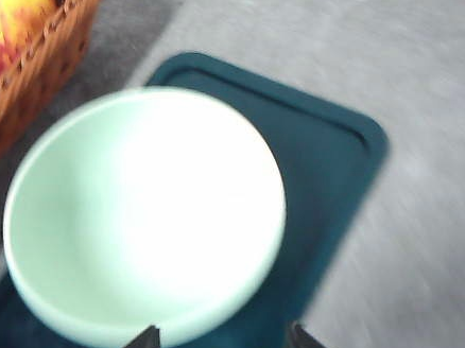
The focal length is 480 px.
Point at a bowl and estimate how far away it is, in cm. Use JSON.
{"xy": [143, 213], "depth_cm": 27.7}
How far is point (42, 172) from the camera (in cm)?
24.5
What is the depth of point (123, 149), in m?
0.266
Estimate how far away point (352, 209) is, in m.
0.277
